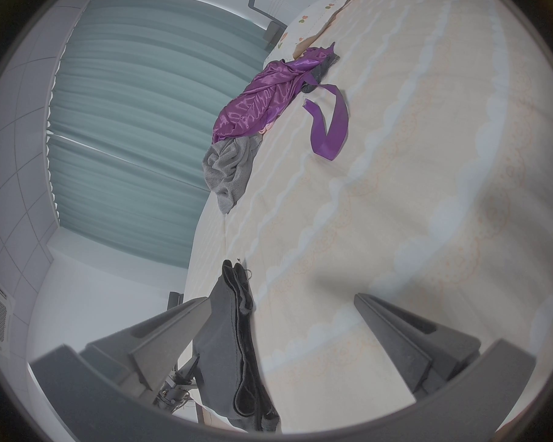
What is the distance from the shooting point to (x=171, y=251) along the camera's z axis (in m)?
2.17

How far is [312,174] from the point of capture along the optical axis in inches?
6.36

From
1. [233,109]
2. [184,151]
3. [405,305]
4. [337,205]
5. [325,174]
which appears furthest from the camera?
[184,151]

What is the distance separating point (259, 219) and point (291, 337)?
0.546ft

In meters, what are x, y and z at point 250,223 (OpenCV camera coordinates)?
(-0.045, 0.005, 0.269)

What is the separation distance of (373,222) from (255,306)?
163 millimetres

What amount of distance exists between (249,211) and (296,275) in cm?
17.7

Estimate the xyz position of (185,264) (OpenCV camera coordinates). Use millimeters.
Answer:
(-1569, 744, 2433)

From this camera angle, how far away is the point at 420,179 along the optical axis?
7.1cm

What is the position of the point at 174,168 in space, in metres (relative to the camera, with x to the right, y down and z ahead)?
(-1.082, -0.554, 1.454)

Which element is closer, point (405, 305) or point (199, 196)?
point (405, 305)

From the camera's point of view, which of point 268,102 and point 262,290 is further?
point 268,102

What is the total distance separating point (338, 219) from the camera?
0.383ft

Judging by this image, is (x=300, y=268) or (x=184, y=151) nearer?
(x=300, y=268)

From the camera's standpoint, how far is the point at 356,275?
0.299 ft

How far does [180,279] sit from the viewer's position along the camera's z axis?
2278 mm

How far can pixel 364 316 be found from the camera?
74 millimetres

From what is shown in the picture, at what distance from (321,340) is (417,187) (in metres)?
0.12

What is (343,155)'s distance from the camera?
0.427 feet

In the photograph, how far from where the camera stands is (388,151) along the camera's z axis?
93mm

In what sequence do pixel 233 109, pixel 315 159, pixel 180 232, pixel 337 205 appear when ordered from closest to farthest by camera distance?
pixel 337 205
pixel 315 159
pixel 233 109
pixel 180 232

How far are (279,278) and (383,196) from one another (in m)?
0.12

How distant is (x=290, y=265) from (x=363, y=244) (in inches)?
3.01
